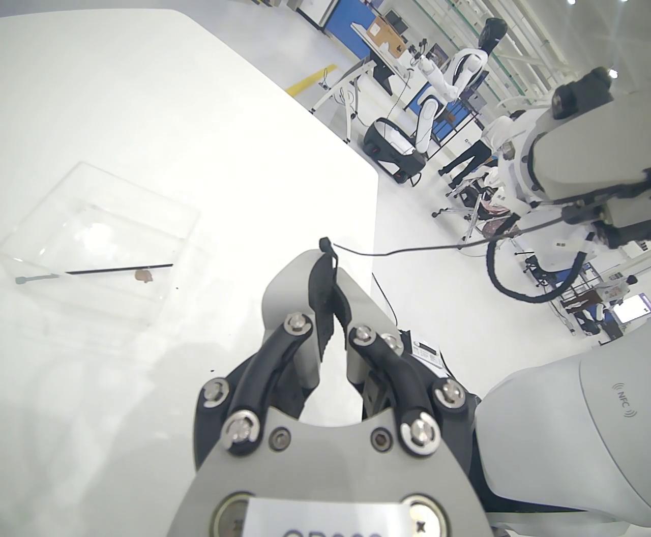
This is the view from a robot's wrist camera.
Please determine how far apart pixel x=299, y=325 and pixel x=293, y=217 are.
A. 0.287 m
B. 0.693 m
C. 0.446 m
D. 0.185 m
A
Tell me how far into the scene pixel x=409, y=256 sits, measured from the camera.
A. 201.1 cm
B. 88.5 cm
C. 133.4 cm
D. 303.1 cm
A
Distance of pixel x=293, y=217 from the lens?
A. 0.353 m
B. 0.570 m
A
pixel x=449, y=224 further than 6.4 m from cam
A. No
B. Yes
A
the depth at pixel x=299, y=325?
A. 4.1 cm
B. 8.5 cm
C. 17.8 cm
B
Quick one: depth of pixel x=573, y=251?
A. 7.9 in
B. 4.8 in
A
